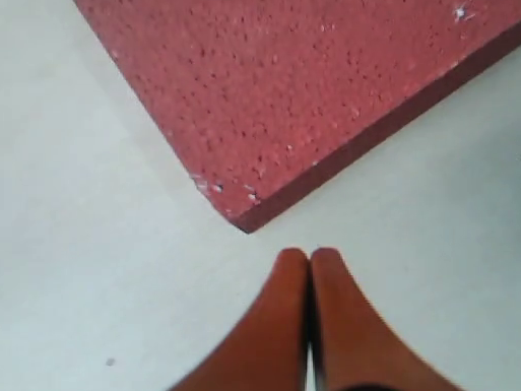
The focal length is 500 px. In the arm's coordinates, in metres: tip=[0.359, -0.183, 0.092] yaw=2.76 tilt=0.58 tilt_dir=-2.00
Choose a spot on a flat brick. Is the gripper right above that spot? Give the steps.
Flat brick: at (335, 67)
Where the gripper would land: (298, 277)
Gap right in the picture ≈ 0.012 m
Gap up in the picture ≈ 0.077 m
Picture right, in the arm's axes = (cos(yaw), sin(yaw)) = (cos(2.76), sin(2.76)) = (-0.928, 0.372)
Picture up, in the arm's axes = (-sin(yaw), cos(yaw)) = (-0.372, -0.928)
Move = gap right · picture right + gap up · picture up = 0.012 · (-0.928, 0.372) + 0.077 · (-0.372, -0.928) = (-0.040, -0.067) m
Goal = tip + move = (0.359, -0.183) + (-0.040, -0.067) = (0.319, -0.250) m
Length of the move = √((-0.040)² + (-0.067)²) = 0.078 m
Lined up (within 0.02 m)? 0.078 ≥ 0.02, so no
